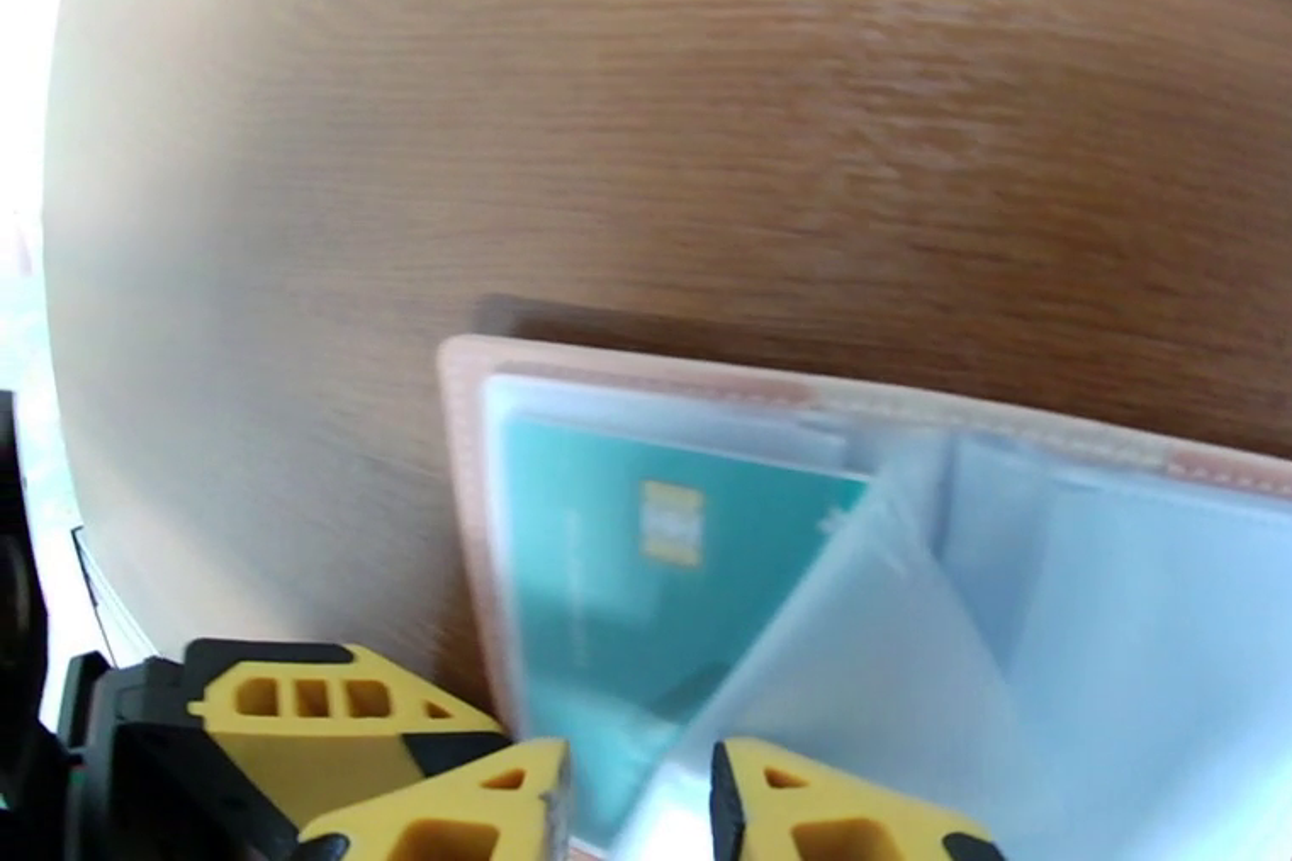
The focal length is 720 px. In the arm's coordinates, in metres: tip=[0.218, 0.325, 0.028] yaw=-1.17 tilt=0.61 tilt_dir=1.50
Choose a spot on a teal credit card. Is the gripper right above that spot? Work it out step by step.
Teal credit card: at (652, 557)
Going straight down, the gripper lands at: (726, 702)
Offset right in the picture ~ -0.013 m
Offset up in the picture ~ 0.022 m
Picture right, in the arm's axes = (cos(yaw), sin(yaw)) = (cos(-1.17), sin(-1.17)) = (0.390, -0.921)
Picture up, in the arm's axes = (-sin(yaw), cos(yaw)) = (0.921, 0.390)
Move = offset right * picture right + offset up * picture up = -0.013 * (0.390, -0.921) + 0.022 * (0.921, 0.390) = (0.015, 0.021) m
Target = tip + move = (0.218, 0.325) + (0.015, 0.021) = (0.233, 0.346) m
Distance to move = sqrt(0.015**2 + 0.021**2) = 0.026 m
Lined up (within 0.02 m)? 0.026 >= 0.02, so no
